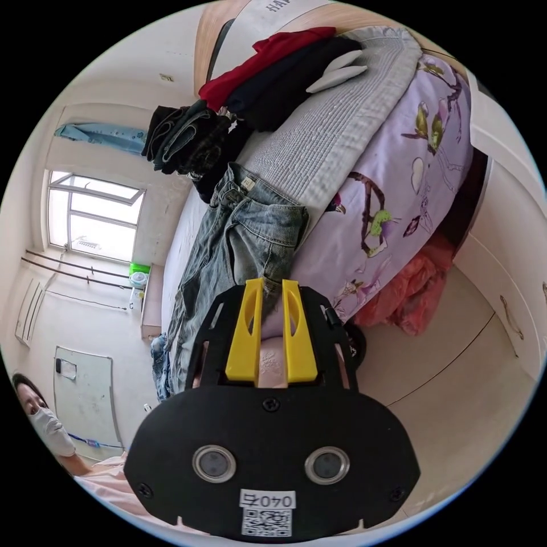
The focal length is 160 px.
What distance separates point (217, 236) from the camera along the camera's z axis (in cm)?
31.9

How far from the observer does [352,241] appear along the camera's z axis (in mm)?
150

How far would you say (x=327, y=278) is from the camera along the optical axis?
0.579ft

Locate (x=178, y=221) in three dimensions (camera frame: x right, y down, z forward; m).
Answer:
(-1.327, -0.799, 1.873)

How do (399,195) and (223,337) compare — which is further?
(399,195)

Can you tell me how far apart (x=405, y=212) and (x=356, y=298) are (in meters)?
0.14

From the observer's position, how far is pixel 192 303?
41.5 cm

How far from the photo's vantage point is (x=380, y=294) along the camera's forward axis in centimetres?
29.6

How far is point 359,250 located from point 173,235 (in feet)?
8.04

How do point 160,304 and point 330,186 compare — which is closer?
point 330,186

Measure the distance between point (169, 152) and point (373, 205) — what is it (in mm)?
522

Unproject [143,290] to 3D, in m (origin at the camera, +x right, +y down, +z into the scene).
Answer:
(-1.904, 0.151, 1.835)

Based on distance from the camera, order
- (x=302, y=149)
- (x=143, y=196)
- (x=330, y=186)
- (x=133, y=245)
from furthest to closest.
(x=133, y=245)
(x=143, y=196)
(x=302, y=149)
(x=330, y=186)

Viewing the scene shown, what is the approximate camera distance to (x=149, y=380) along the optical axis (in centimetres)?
125.8

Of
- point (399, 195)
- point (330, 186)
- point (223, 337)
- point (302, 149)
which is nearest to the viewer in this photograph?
point (223, 337)

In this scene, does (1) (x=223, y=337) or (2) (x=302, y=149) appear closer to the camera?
(1) (x=223, y=337)

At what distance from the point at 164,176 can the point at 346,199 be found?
2255 mm

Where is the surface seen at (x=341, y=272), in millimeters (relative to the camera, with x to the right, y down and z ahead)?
(76, -9, 175)

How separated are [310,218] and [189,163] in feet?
1.67

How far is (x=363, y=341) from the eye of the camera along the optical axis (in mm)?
492

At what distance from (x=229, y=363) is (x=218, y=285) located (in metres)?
0.23

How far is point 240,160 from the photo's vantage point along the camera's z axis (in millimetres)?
407

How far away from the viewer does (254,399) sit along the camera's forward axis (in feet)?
0.15
